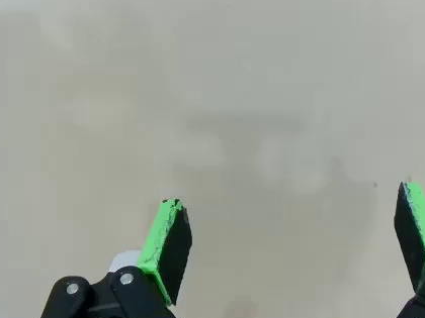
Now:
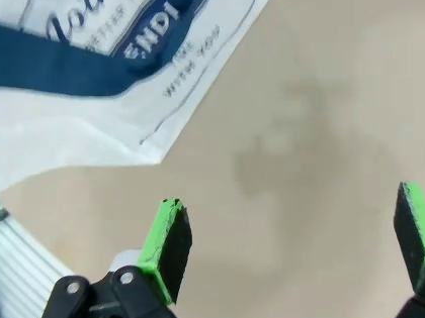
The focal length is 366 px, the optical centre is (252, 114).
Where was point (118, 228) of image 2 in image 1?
[4, 202]
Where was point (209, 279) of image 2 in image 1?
hidden
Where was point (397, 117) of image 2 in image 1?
out of view
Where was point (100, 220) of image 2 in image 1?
out of view
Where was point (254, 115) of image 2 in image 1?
[228, 20]
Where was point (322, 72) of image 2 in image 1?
out of view
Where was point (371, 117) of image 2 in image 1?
[401, 38]
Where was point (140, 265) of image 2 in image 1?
on the gripper
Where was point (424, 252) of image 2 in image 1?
on the gripper
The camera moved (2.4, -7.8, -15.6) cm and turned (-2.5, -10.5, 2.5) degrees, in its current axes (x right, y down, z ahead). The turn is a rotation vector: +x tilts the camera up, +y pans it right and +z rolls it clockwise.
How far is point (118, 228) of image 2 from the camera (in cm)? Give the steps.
Match in image 1: (4, 202)
Lens distortion: too large to triangulate
Depth ≈ 42.0 cm
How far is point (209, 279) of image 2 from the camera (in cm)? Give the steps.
Match in image 1: hidden, so can't triangulate
Depth ≈ 40.6 cm
